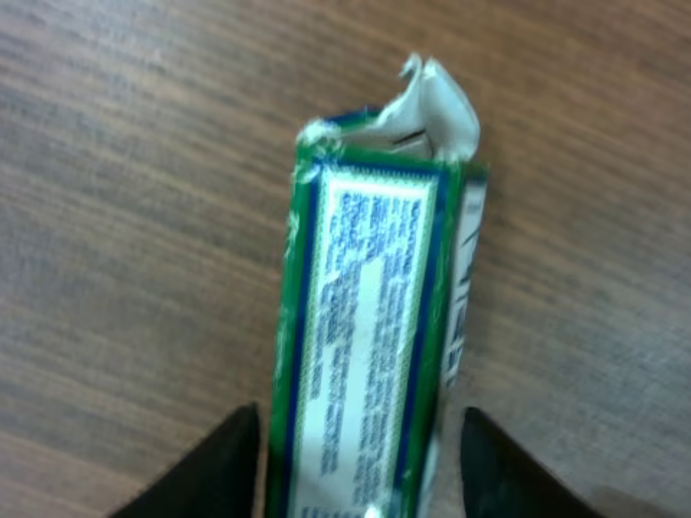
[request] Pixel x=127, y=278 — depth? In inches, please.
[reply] Around 4.2 in.
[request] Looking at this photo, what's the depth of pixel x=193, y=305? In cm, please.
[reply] Around 10.8 cm.
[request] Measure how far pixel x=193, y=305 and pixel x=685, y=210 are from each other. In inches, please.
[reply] Around 4.4 in.
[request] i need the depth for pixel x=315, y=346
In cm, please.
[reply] Around 7.4 cm.
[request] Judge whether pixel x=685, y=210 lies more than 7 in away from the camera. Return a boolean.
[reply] False
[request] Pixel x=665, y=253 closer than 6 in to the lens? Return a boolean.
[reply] True
